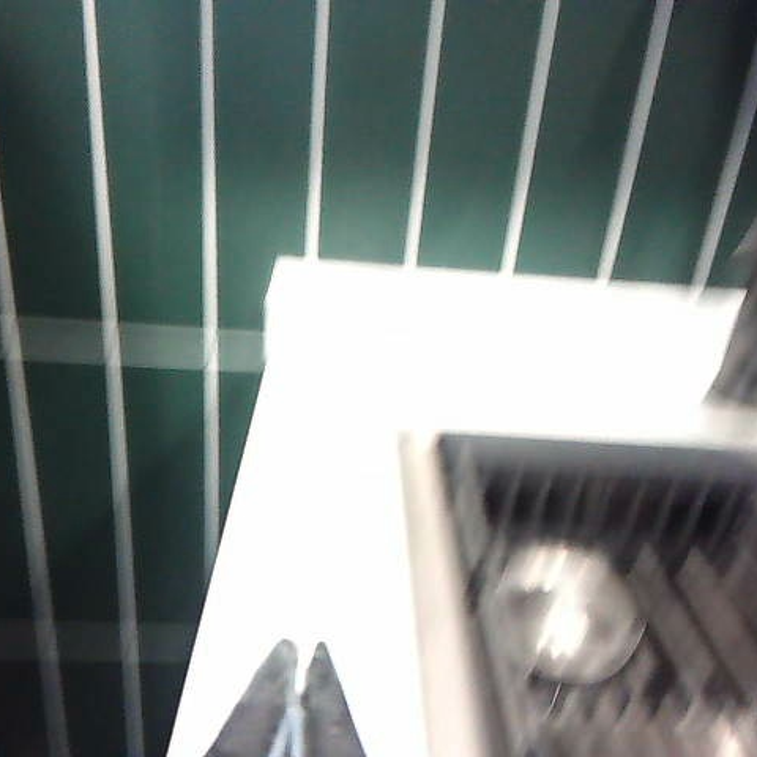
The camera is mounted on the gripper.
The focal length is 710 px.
Q1. How far to the side of the end effector does the shiny drain at (565, 606) lie?
A1. right by 11.5 centimeters

Q2. Along the approach vector, what's the offset from the TCP to the shiny drain at (565, 606)?
A2. 22.8 centimeters

